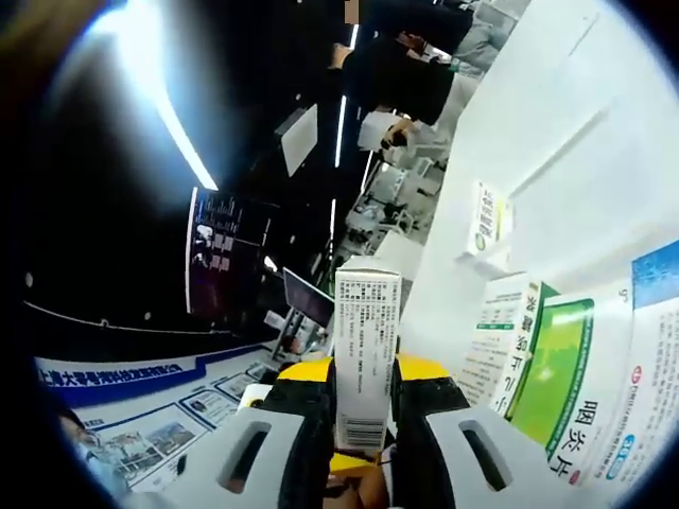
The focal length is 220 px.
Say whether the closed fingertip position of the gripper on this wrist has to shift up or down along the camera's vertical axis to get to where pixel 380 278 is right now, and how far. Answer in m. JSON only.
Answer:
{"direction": "up", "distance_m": 0.046}

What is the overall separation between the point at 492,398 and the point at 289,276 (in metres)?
0.735

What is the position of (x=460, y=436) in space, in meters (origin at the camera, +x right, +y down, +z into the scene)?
(0.029, 0.050, 0.044)

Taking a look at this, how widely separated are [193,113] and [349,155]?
3433 millimetres

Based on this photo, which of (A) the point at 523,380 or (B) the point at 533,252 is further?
(B) the point at 533,252

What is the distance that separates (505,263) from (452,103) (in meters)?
1.151

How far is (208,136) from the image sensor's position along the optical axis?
1.717 metres

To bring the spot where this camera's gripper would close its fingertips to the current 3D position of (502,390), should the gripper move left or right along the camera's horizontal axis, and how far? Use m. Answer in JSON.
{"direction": "right", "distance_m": 0.083}

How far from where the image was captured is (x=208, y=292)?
31.33 inches

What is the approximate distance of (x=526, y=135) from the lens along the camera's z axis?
0.847 feet

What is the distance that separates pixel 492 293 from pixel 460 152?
26.80 inches

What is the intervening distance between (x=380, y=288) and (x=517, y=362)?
113mm

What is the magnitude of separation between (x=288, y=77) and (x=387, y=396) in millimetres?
3468

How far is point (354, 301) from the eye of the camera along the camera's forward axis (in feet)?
0.325

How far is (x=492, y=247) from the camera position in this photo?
218 mm

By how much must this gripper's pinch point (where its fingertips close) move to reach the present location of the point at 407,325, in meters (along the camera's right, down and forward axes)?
(0.106, 0.106, 0.388)

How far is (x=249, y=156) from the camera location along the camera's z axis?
2538 millimetres

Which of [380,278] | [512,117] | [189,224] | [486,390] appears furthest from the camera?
[189,224]

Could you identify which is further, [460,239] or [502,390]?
[460,239]

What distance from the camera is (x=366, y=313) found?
0.099 meters

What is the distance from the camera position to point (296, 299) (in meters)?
0.889

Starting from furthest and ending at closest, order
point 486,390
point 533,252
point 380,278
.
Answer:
1. point 533,252
2. point 486,390
3. point 380,278

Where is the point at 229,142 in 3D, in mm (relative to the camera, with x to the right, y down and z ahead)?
(-1523, -1358, 2073)

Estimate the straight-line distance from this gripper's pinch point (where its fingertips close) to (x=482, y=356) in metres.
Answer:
0.090

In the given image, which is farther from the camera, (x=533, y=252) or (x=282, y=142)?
(x=282, y=142)

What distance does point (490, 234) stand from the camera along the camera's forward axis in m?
0.222

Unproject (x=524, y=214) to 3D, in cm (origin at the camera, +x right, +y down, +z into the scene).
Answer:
(21.5, -5.6, 23.2)
